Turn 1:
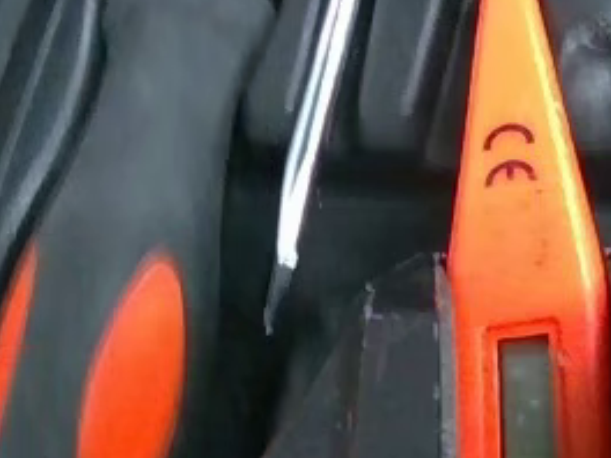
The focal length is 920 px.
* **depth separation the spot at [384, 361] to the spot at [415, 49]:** 5.0 cm
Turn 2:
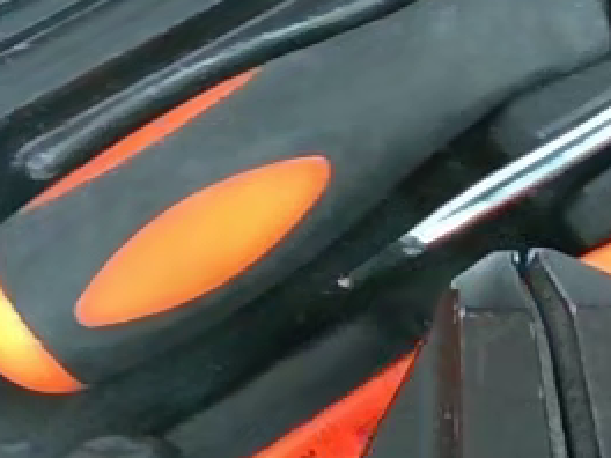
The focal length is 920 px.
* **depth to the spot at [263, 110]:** 11.5 cm
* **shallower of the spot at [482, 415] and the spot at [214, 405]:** the spot at [482, 415]
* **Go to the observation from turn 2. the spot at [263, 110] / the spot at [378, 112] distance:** 1.4 cm
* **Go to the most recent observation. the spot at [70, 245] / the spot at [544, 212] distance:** 5.9 cm
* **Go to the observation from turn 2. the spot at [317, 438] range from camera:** 10.2 cm
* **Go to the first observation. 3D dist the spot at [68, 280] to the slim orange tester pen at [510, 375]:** 5.5 cm
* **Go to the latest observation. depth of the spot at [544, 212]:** 11.7 cm
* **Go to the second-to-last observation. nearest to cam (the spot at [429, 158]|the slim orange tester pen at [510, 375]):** the slim orange tester pen at [510, 375]
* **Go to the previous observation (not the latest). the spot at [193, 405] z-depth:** 11.3 cm
